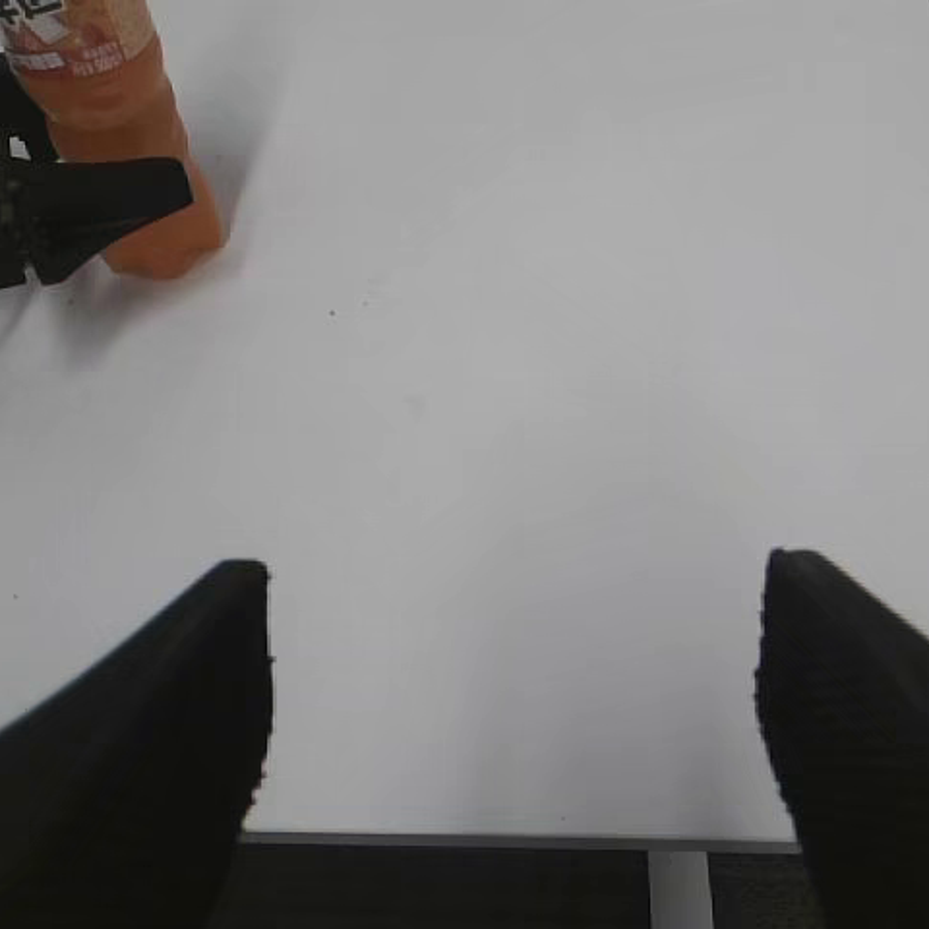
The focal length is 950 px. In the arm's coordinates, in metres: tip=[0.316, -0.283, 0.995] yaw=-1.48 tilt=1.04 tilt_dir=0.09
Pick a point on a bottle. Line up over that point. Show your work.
Bottle: pixel (109, 146)
Where the gripper would land: (506, 915)
Gap right in the image ≈ -0.169 m
Gap up in the image ≈ 0.290 m
Image right, in the arm's axes = (cos(yaw), sin(yaw)) = (cos(-1.48), sin(-1.48)) = (0.091, -0.996)
Image up, in the arm's axes = (-sin(yaw), cos(yaw)) = (0.996, 0.091)
Move = gap right * image right + gap up * image up = -0.169 * (0.091, -0.996) + 0.290 * (0.996, 0.091) = (0.273, 0.195) m
Goal = tip + move = (0.316, -0.283) + (0.273, 0.195) = (0.589, -0.088) m
Length of the move = sqrt(0.273^2 + 0.195^2) = 0.335 m
Lined up already (within 0.02 m)? 0.335 >= 0.02, so no
